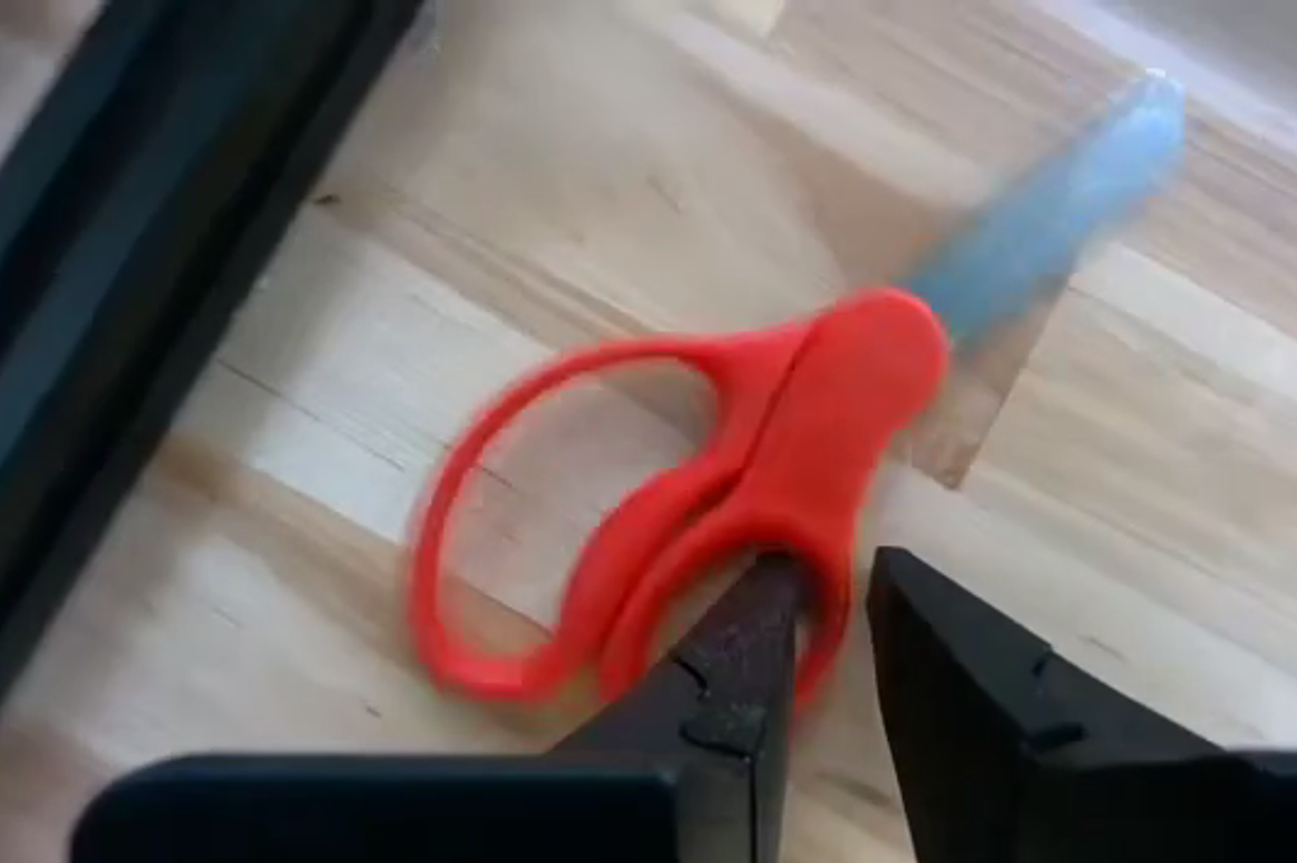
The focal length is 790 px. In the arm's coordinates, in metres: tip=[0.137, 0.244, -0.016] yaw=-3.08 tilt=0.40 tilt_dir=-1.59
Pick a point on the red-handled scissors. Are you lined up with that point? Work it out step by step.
Red-handled scissors: at (830, 379)
Going straight down, the gripper lands at: (835, 584)
Error right in the image: about -0.001 m
Error up in the image: about 0.026 m
Image right, in the arm's axes = (cos(yaw), sin(yaw)) = (cos(-3.08), sin(-3.08)) = (-0.998, -0.062)
Image up, in the arm's axes = (-sin(yaw), cos(yaw)) = (0.062, -0.998)
Move = error right * image right + error up * image up = -0.001 * (-0.998, -0.062) + 0.026 * (0.062, -0.998) = (0.003, -0.026) m
Goal = tip + move = (0.137, 0.244) + (0.003, -0.026) = (0.140, 0.218) m
Length of the move = sqrt(0.003^2 + (-0.026)^2) = 0.026 m
Lined up (within 0.02 m)? 0.026 >= 0.02, so no
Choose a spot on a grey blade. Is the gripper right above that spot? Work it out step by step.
Grey blade: at (1003, 264)
Going straight down, the gripper lands at: (835, 584)
Error right in the image: about 0.023 m
Error up in the image: about 0.043 m
Image right, in the arm's axes = (cos(yaw), sin(yaw)) = (cos(-3.08), sin(-3.08)) = (-0.998, -0.062)
Image up, in the arm's axes = (-sin(yaw), cos(yaw)) = (0.062, -0.998)
Move = error right * image right + error up * image up = 0.023 * (-0.998, -0.062) + 0.043 * (0.062, -0.998) = (-0.020, -0.044) m
Goal = tip + move = (0.137, 0.244) + (-0.020, -0.044) = (0.117, 0.200) m
Length of the move = sqrt((-0.020)^2 + (-0.044)^2) = 0.048 m
Lined up (within 0.02 m)? 0.048 >= 0.02, so no
